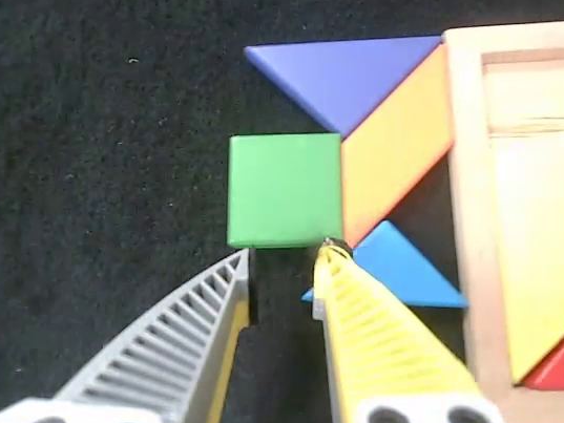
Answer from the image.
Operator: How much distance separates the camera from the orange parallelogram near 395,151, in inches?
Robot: 5.8 in
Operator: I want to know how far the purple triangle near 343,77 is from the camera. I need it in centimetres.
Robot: 15.4 cm
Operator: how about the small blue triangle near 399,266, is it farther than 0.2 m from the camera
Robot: no
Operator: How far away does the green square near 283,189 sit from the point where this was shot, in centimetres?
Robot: 14.6 cm
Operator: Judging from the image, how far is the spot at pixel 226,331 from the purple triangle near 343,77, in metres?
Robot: 0.091 m
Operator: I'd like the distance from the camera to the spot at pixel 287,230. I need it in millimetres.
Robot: 143 mm
